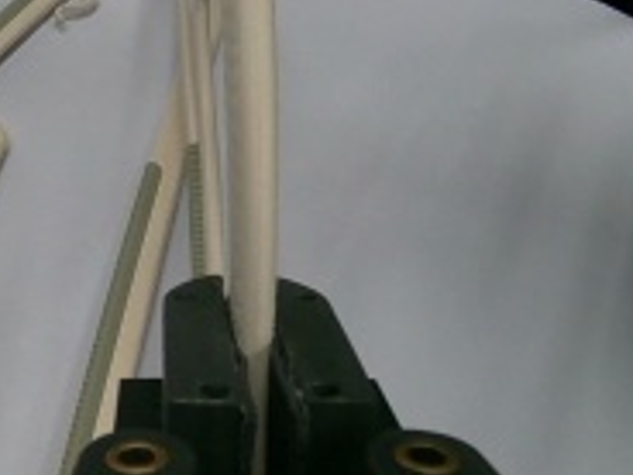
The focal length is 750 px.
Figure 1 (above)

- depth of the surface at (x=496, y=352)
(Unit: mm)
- about 245 mm
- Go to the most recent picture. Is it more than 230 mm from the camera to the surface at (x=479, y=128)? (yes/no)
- yes
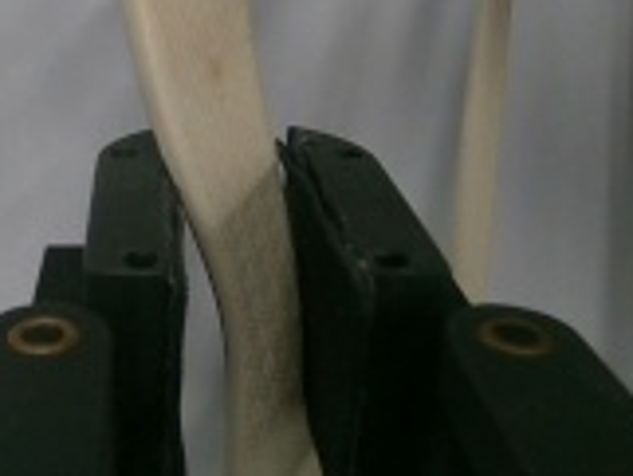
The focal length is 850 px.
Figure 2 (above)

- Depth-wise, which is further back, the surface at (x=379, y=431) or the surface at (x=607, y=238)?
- the surface at (x=607, y=238)
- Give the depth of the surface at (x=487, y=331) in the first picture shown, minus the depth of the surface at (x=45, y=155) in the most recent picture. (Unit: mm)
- 121 mm
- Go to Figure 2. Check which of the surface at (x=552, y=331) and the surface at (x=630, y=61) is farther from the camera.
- the surface at (x=630, y=61)
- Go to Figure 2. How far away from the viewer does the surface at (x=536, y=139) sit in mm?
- about 164 mm
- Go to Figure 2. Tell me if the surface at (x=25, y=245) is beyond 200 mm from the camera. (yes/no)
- no
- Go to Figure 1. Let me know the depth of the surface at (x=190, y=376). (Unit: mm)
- about 81 mm
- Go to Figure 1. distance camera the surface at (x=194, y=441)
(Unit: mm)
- about 76 mm
